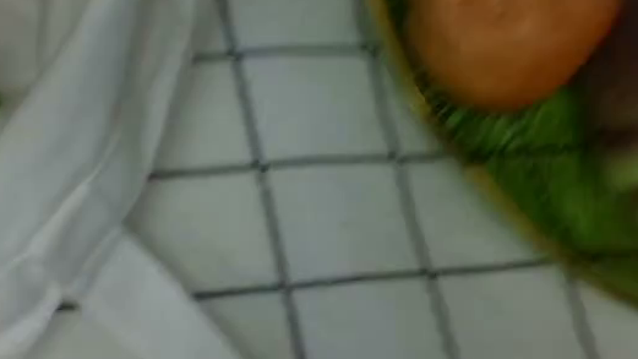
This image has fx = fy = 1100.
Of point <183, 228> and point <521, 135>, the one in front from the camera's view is point <183, 228>.
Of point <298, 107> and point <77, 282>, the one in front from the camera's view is point <77, 282>.
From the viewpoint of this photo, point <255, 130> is 35.1 cm away.
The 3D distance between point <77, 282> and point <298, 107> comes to 10.7 cm.
